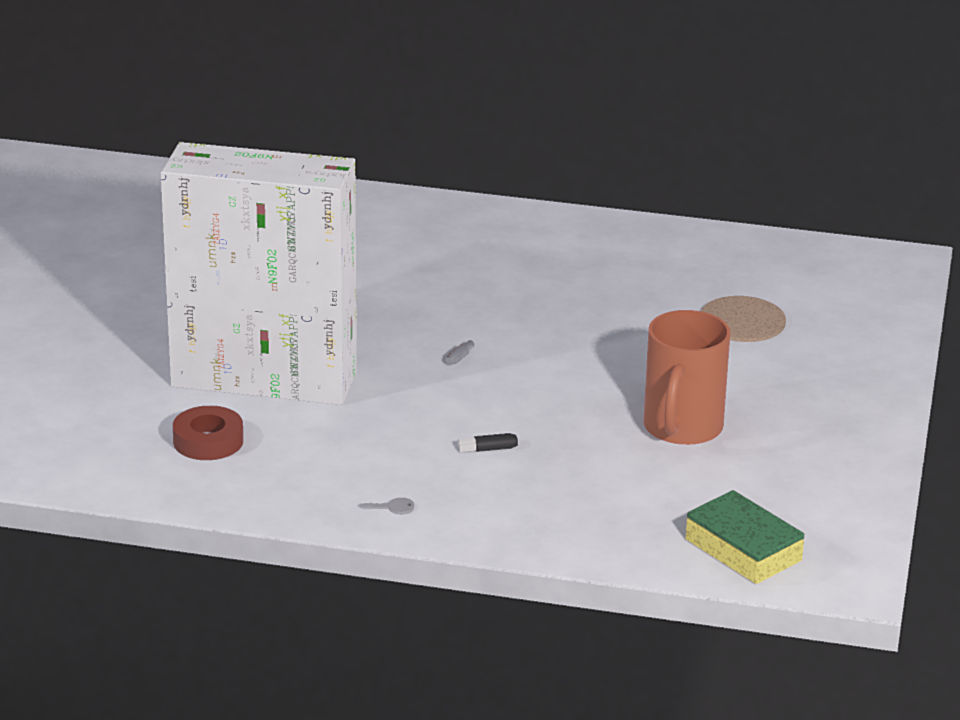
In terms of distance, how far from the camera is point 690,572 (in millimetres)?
2330

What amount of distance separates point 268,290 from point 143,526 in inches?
10.19

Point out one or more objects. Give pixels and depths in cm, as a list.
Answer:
- box [260, 272]: 249.3 cm
- plug [488, 442]: 248.2 cm

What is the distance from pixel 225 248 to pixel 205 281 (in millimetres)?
42

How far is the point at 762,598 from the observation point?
2299mm

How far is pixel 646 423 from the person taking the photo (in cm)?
252.1

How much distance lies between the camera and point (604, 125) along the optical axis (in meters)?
4.89

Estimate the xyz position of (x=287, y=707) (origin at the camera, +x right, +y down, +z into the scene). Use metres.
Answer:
(-0.243, 0.439, 3.446)

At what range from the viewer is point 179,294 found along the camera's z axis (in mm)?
2520

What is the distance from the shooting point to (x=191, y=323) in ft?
8.31

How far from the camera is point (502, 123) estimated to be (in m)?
4.89

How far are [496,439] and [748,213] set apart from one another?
2.20 m

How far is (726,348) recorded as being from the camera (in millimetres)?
2473

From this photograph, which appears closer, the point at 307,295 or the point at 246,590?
the point at 307,295

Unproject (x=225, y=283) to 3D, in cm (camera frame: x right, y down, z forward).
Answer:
(-23.4, -7.0, 250.5)

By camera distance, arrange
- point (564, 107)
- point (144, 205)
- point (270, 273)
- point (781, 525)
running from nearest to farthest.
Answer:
point (781, 525) → point (270, 273) → point (144, 205) → point (564, 107)

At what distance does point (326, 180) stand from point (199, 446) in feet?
0.87

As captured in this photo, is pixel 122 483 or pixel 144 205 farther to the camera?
pixel 144 205
